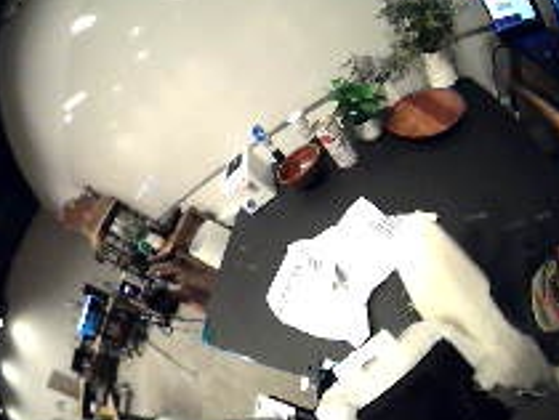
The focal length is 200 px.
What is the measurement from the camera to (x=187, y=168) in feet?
4.316

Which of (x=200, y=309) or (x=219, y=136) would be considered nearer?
(x=219, y=136)

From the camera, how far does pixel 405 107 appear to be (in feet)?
1.856

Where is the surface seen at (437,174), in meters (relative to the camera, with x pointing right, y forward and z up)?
(0.391, 0.412, 0.092)

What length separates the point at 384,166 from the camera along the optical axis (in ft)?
1.798

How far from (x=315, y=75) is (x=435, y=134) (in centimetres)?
51.6

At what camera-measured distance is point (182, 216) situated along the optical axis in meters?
1.640

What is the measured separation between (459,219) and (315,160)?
1.462 ft

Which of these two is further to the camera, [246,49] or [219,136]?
[219,136]

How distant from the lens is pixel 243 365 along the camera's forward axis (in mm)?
1397

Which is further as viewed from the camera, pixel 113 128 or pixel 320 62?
pixel 113 128

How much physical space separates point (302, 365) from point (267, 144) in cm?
73.7

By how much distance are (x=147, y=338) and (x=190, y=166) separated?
372.4 cm

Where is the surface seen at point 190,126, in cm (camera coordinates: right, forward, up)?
(-49.9, 102.7, 47.0)

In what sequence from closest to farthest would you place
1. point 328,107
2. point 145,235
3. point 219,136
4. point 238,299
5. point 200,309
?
point 238,299, point 328,107, point 219,136, point 145,235, point 200,309

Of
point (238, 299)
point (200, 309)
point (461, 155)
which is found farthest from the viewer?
point (200, 309)

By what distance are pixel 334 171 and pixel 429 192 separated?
34.7cm

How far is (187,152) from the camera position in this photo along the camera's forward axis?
119.4cm

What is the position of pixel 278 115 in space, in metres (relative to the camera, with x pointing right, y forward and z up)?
(-0.008, 0.899, 0.446)

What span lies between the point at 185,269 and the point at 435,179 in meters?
1.643

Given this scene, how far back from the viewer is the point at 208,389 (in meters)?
1.437

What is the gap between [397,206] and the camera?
452 mm

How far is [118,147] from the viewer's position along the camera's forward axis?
1234 millimetres
